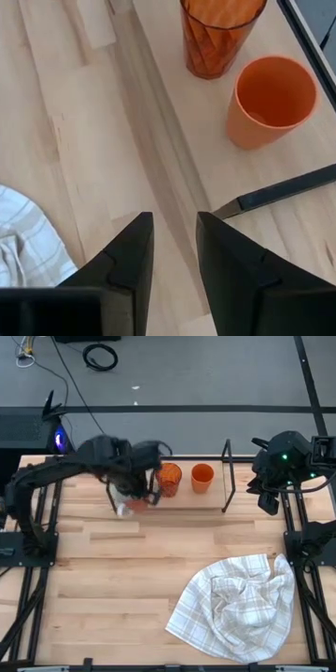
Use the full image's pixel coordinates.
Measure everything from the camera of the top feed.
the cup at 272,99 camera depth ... 0.354 metres.
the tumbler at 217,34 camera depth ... 0.313 metres.
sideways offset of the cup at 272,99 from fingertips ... Right by 0.130 metres.
